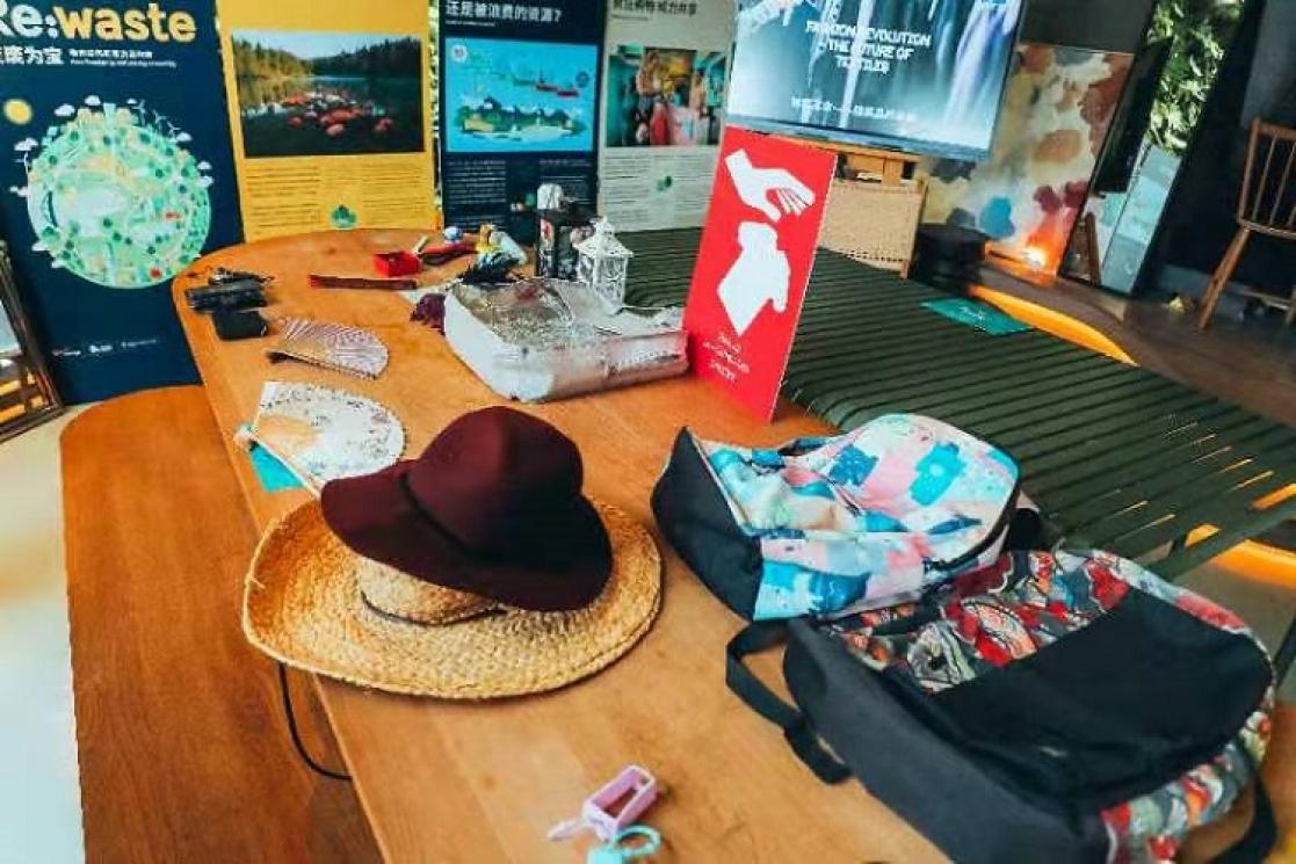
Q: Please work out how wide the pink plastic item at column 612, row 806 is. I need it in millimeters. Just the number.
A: 38
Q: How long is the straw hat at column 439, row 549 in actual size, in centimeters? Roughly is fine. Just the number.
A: 39
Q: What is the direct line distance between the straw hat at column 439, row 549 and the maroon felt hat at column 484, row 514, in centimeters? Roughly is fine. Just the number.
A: 5
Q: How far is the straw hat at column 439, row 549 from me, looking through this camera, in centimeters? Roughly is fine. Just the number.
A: 101
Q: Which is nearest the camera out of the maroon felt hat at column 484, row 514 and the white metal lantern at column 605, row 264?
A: maroon felt hat
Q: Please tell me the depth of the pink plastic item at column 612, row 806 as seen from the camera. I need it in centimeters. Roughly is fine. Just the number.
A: 91
